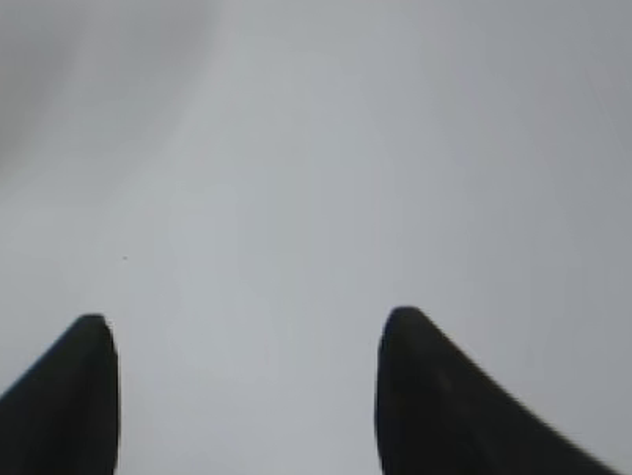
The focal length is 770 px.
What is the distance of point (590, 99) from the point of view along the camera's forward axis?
49.0 centimetres

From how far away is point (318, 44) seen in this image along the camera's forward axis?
19.97 inches

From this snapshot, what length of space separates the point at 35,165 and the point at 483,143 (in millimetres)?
263

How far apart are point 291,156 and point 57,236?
0.141 m

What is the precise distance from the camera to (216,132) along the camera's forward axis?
0.459 m

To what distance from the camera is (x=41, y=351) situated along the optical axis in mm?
373

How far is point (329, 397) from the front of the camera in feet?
1.212

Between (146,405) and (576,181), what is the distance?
26.8 cm

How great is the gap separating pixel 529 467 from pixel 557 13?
20.06 inches

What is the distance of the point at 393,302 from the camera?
0.400 metres

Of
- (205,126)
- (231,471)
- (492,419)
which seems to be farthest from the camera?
(205,126)

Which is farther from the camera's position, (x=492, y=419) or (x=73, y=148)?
(x=73, y=148)

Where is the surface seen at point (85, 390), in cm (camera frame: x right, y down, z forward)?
(-2.9, 1.9, 9.6)

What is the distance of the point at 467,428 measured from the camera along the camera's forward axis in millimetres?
86

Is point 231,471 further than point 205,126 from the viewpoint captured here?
No

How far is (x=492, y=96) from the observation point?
488 millimetres

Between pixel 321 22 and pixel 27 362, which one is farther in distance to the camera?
pixel 321 22

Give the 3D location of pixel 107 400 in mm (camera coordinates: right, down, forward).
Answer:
(-30, 23, 109)

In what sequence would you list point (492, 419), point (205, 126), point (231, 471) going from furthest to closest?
point (205, 126)
point (231, 471)
point (492, 419)

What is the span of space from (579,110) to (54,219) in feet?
1.046

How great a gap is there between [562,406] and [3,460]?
335 mm

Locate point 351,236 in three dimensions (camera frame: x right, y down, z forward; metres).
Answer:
(0.019, 0.000, 0.422)

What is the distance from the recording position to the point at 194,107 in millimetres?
470
